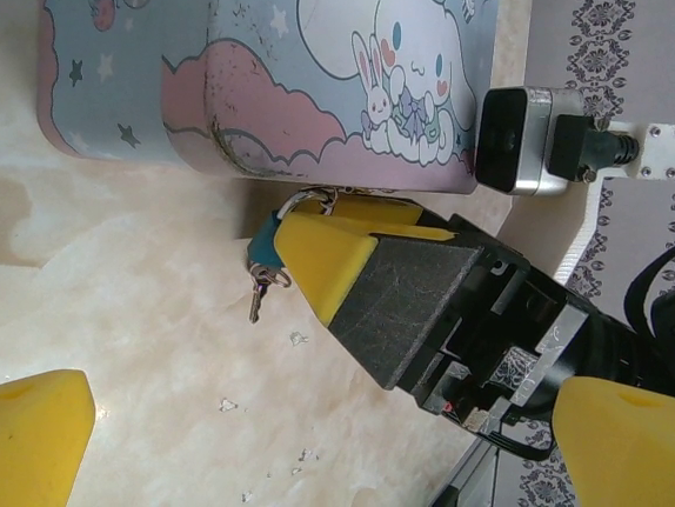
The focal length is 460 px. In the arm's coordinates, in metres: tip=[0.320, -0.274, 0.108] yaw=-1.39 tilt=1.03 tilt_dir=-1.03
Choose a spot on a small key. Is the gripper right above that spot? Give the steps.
Small key: pixel (256, 299)
Where the gripper would land: (75, 313)
Error right in the picture ≈ 0.082 m
Error up in the picture ≈ -0.015 m, ignoring height (the point only appears above the landing spot because of the viewpoint)
Picture right, in the arm's axes = (cos(yaw), sin(yaw)) = (cos(-1.39), sin(-1.39)) = (0.180, -0.984)
Picture up, in the arm's axes = (-sin(yaw), cos(yaw)) = (0.984, 0.180)
Move = error right × picture right + error up × picture up = 0.082 × (0.180, -0.984) + (-0.015) × (0.984, 0.180) = (0.000, -0.083) m
Target = tip + move = (0.320, -0.274) + (0.000, -0.083) = (0.320, -0.357) m
Length of the move = √(0.000² + (-0.083)²) = 0.083 m
Lined up (within 0.02 m)? 0.083 ≥ 0.02, so no
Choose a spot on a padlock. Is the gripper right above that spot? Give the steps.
Padlock: pixel (262, 251)
Where the gripper would land: (75, 313)
Error right in the picture ≈ 0.065 m
Error up in the picture ≈ 0.012 m
Picture right, in the arm's axes = (cos(yaw), sin(yaw)) = (cos(-1.39), sin(-1.39)) = (0.180, -0.984)
Picture up, in the arm's axes = (-sin(yaw), cos(yaw)) = (0.984, 0.180)
Move = error right × picture right + error up × picture up = 0.065 × (0.180, -0.984) + 0.012 × (0.984, 0.180) = (0.024, -0.062) m
Target = tip + move = (0.320, -0.274) + (0.024, -0.062) = (0.344, -0.336) m
Length of the move = √(0.024² + (-0.062)²) = 0.066 m
Lined up (within 0.02 m)? 0.066 ≥ 0.02, so no
